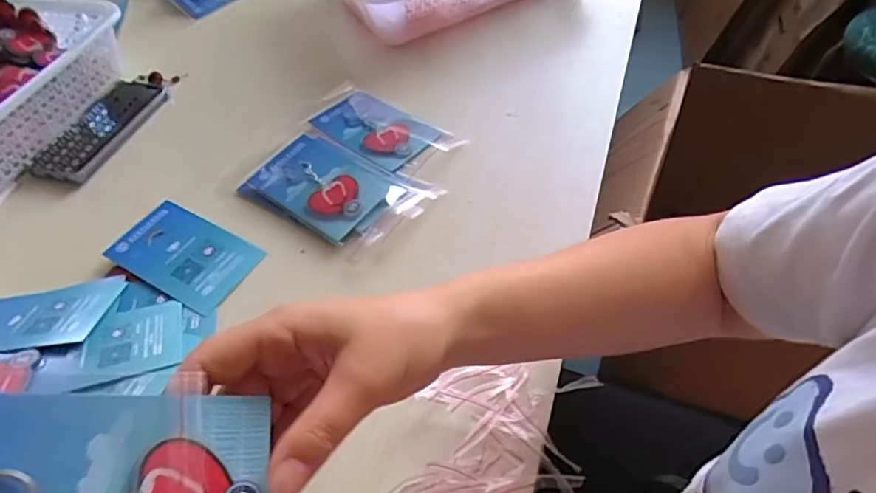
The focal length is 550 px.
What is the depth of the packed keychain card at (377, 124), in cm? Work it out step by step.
Endpoints: (307, 120), (466, 142)
True size ≈ 17.5 cm
Size in pixels = √((466 − 307)² + (142 − 120)²) = 161 px
Distance from the camera = focal length × true size ÷ size in pixels = 550 × 17.5 ÷ 161 = 59.8 cm
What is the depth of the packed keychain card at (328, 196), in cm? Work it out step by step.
Endpoints: (237, 189), (444, 192)
True size ≈ 20.3 cm
Size in pixels = √((444 − 237)² + (192 − 189)²) = 207 px
Distance from the camera = focal length × true size ÷ size in pixels = 550 × 20.3 ÷ 207 = 53.9 cm
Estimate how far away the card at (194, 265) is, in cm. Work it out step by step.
Endpoints: (103, 252), (265, 255)
True size ≈ 15.0 cm
Size in pixels = √((265 − 103)² + (255 − 252)²) = 162 px
Distance from the camera = focal length × true size ÷ size in pixels = 550 × 15.0 ÷ 162 = 50.9 cm
